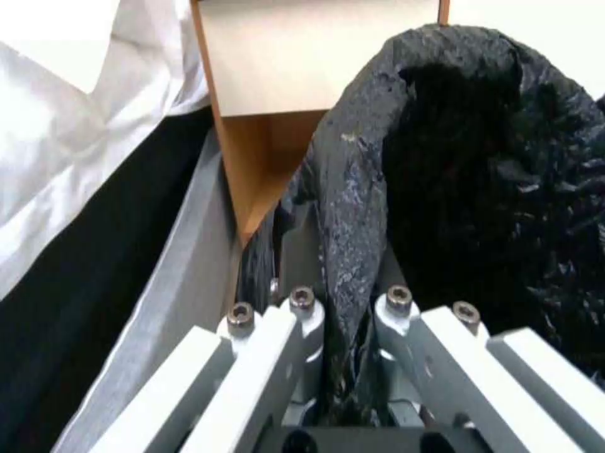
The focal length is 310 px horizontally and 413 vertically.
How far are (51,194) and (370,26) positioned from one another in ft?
1.359

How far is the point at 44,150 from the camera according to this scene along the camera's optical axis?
0.858ft

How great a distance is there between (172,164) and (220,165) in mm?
124

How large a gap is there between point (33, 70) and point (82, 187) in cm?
9.5

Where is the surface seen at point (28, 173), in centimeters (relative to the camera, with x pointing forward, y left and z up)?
(25.1, 22.4, 3.3)

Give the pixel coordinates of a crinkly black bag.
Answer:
(472, 156)

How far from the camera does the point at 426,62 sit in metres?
0.150

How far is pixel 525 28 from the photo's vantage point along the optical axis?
44.3cm

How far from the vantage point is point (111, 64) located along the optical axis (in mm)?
326

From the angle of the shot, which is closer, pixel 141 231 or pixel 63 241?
pixel 63 241

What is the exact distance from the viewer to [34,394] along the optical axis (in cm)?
29.5

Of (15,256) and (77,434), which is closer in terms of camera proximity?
(15,256)

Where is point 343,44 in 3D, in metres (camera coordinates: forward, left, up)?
(0.460, -0.063, 0.204)

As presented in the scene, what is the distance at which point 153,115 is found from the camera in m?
0.373

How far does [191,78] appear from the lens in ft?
1.806

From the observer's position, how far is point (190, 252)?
49.6 cm

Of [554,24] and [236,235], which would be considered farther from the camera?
[236,235]

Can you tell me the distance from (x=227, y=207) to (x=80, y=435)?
42.8 centimetres
